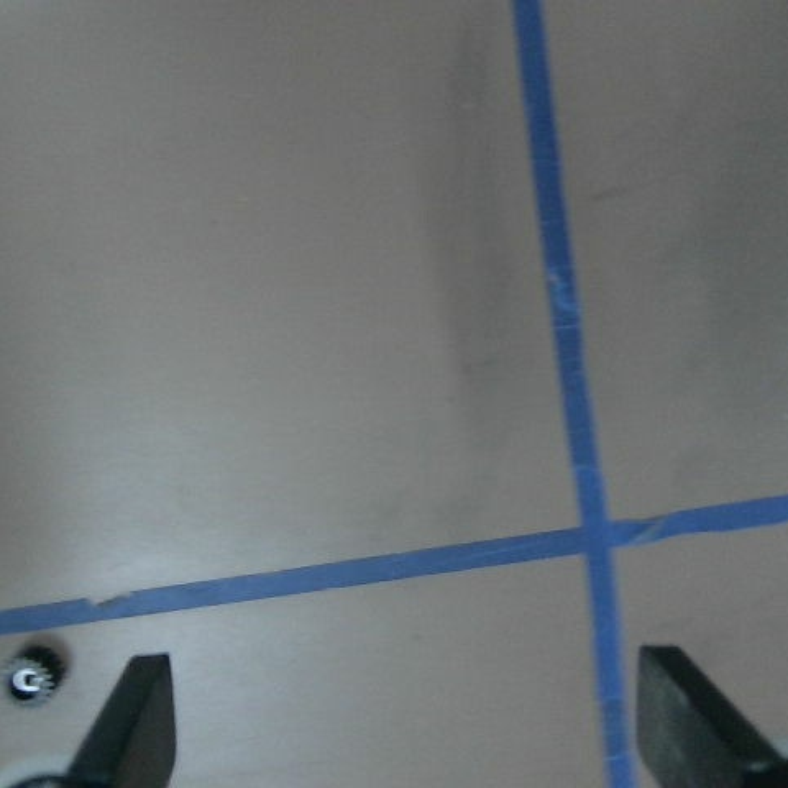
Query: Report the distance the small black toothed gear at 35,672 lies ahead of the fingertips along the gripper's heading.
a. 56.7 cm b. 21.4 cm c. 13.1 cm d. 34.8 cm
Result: c
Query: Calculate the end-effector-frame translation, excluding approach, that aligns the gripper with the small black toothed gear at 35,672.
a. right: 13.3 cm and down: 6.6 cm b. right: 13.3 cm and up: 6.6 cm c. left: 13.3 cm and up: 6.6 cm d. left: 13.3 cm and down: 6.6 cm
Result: d
